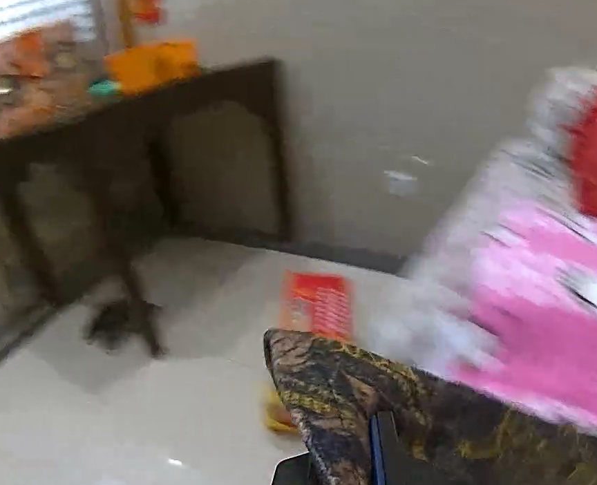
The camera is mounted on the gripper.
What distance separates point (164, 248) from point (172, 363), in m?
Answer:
It's about 0.905 meters.
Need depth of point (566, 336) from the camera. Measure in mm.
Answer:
273 millimeters.
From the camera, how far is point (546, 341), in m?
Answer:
Depth: 0.278 meters.
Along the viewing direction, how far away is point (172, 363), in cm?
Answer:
It's 133.2 centimeters away.
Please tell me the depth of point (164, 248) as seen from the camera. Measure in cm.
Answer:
211.3 centimeters or so.
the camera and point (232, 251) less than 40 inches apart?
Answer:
No
